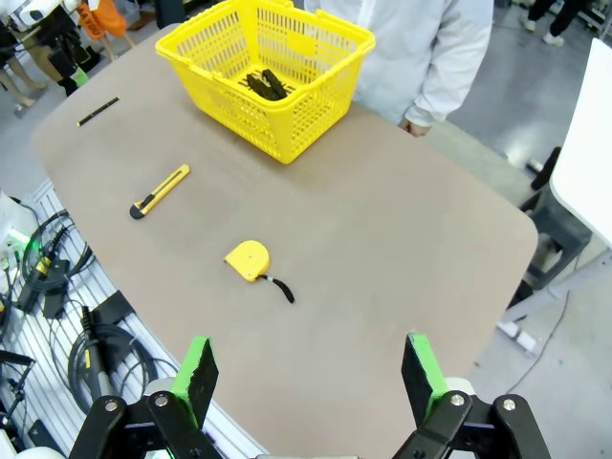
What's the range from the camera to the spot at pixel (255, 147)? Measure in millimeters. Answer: Roughly 659 mm from the viewpoint.
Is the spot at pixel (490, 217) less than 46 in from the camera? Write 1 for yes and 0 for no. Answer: 1
